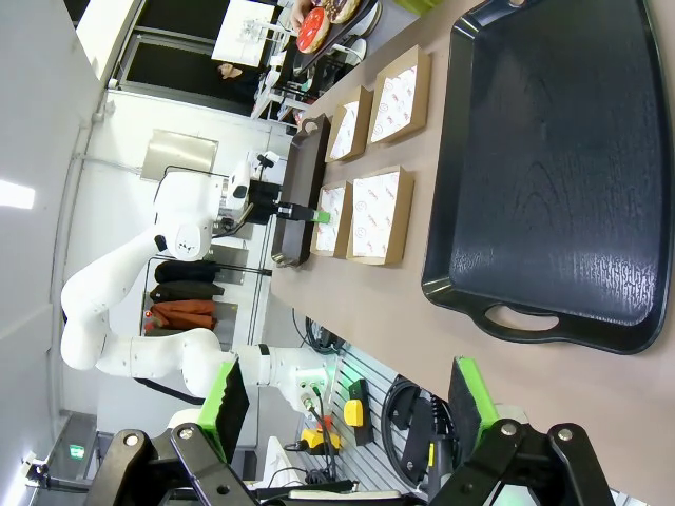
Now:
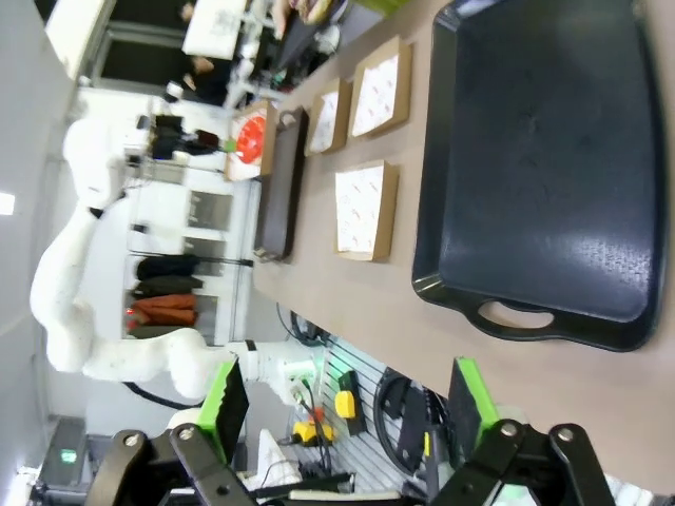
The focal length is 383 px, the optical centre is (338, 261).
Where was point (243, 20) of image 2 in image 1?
[271, 29]
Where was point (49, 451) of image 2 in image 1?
[57, 445]
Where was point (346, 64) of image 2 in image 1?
[368, 74]
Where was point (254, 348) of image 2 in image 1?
[267, 352]
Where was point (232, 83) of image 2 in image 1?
[259, 93]
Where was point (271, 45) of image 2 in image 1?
[298, 55]
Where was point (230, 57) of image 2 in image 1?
[256, 65]
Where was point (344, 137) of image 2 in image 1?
[363, 144]
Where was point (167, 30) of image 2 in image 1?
[195, 36]
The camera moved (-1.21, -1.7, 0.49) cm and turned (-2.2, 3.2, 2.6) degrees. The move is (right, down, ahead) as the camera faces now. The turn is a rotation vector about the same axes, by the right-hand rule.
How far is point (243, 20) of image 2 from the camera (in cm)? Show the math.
Same point in image 1: (271, 29)
Lens distortion: too large to triangulate
Estimated depth ~ 254.5 cm
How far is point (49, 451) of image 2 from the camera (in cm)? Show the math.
Same point in image 1: (57, 445)
Lens distortion: too large to triangulate
Estimated depth ~ 268.1 cm
